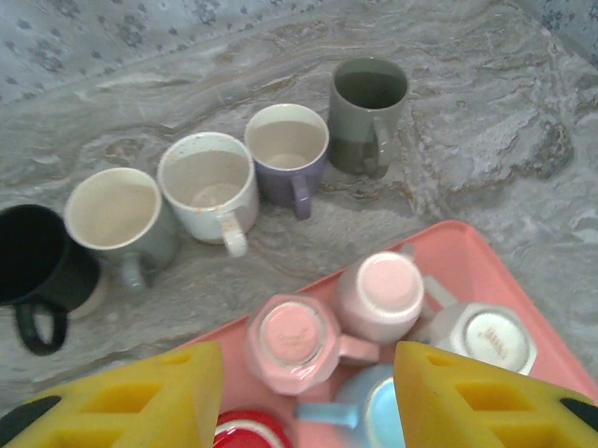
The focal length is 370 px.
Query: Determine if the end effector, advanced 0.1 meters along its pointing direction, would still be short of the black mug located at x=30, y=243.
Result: yes
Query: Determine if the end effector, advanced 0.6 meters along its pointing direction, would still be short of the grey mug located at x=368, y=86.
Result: no
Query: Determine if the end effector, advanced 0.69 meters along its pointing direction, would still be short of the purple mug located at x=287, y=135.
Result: no
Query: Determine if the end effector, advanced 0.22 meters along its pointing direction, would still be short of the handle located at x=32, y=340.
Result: no
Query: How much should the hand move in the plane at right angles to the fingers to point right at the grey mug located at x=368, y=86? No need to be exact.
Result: right 0.07 meters / up 0.04 meters
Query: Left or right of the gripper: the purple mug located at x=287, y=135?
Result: left
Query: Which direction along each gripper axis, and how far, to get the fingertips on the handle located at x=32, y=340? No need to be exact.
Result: left 0.22 meters / down 0.13 meters / forward 0.15 meters
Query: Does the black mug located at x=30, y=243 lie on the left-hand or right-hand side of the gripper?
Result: left
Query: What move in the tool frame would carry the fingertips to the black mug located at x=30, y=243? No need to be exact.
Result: left 0.26 meters / down 0.09 meters / forward 0.22 meters
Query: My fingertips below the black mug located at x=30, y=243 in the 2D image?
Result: yes
